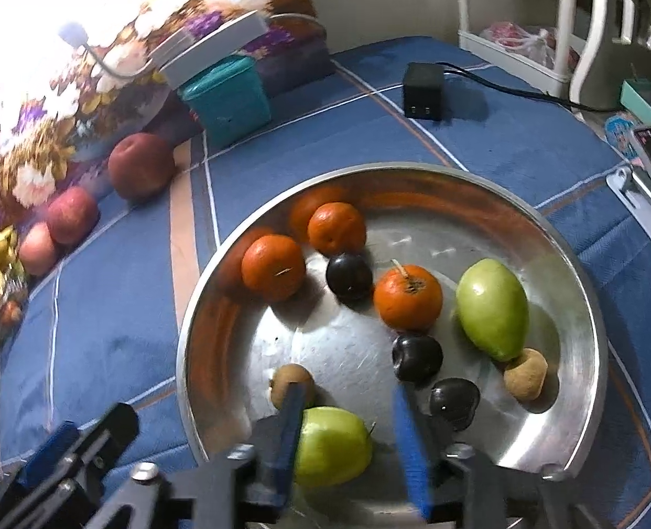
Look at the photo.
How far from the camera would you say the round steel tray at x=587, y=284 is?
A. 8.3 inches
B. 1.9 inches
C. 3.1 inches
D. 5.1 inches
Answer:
D. 5.1 inches
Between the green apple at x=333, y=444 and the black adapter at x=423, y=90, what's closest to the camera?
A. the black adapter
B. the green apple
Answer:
B. the green apple
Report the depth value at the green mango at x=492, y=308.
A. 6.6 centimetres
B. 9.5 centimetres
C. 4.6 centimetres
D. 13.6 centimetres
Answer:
D. 13.6 centimetres
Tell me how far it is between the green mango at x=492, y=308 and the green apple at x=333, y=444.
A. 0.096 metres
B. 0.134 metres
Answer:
A. 0.096 metres
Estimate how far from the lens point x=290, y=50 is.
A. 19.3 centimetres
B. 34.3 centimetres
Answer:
B. 34.3 centimetres
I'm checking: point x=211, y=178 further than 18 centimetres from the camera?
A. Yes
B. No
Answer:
A. Yes
